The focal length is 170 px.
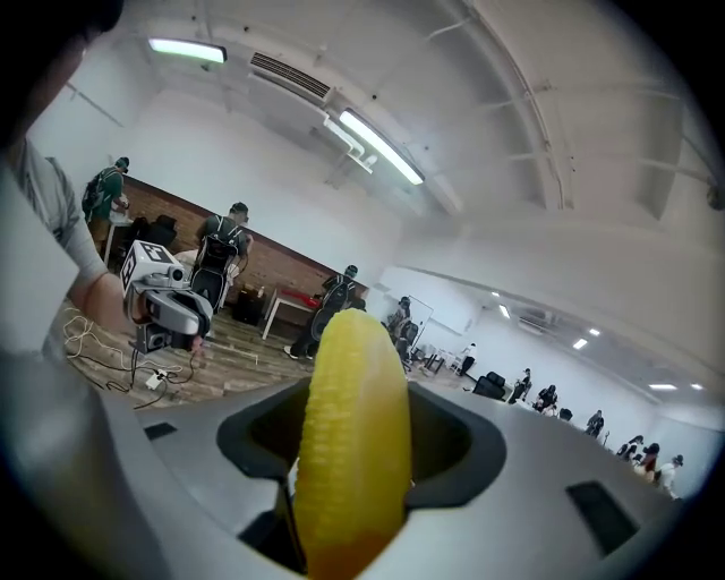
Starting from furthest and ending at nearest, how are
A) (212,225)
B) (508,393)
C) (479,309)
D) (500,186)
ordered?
(479,309), (508,393), (500,186), (212,225)

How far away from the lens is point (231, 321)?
2245 mm

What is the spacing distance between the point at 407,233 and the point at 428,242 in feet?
2.324

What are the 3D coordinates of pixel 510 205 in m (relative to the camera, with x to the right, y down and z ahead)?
(2.043, -1.233, 1.764)

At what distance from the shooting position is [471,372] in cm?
519.2

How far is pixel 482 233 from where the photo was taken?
2.089 m

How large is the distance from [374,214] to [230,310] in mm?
3182

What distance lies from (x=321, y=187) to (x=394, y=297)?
2729mm

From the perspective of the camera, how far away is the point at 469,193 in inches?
81.51

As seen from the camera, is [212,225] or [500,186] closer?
[212,225]

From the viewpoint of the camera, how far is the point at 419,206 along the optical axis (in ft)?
9.823

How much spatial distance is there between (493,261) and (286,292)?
304.7 centimetres

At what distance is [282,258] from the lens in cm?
279.6

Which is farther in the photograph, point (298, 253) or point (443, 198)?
point (298, 253)

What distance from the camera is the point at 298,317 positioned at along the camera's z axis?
10.612 ft

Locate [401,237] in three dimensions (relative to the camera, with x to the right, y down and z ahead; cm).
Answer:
(84.9, -124.2, 354.0)

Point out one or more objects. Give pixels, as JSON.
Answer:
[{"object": "yellow corn", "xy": [351, 419]}]

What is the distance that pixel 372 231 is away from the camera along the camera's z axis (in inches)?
129.65
